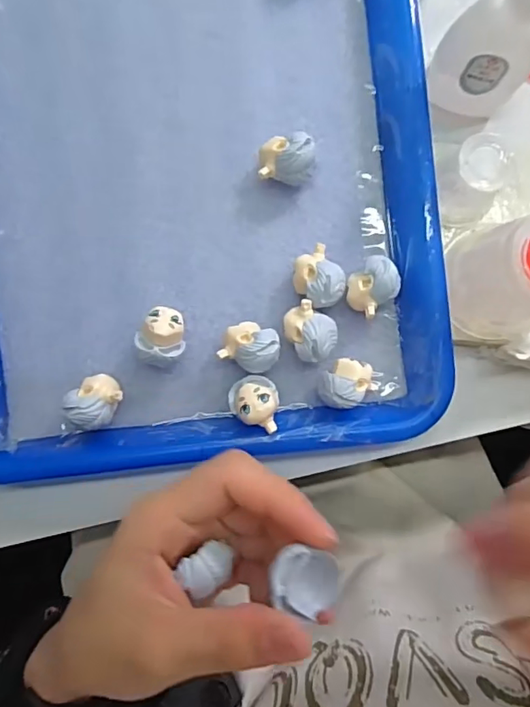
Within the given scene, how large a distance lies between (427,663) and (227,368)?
15.9cm

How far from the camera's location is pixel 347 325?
270 mm

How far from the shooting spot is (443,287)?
254 mm

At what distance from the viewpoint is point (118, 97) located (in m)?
0.27

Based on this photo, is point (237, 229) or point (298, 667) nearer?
point (298, 667)

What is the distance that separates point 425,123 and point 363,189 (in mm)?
41

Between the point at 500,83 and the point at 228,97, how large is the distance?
133 millimetres

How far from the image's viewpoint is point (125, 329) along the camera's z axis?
26.9 cm

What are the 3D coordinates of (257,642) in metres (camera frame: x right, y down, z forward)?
(-0.002, 0.088, 0.156)

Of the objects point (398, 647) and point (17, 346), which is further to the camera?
point (17, 346)

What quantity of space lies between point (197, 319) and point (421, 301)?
113mm

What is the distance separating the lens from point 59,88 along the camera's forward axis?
0.27m

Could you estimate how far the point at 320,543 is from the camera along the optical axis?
0.17 meters

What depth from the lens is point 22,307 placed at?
26.6cm

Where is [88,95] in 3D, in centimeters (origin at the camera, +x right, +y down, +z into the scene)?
(-9.1, -13.3, 27.3)

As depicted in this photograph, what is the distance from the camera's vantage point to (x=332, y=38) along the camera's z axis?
0.28 metres

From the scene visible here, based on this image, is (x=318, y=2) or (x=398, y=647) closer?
(x=398, y=647)

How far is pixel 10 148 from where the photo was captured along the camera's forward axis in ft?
0.88

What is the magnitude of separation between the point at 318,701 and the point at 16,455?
0.574 feet

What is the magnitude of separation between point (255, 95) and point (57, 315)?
15.2 cm

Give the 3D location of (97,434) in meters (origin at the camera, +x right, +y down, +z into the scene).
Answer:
(-0.084, 0.041, 0.260)
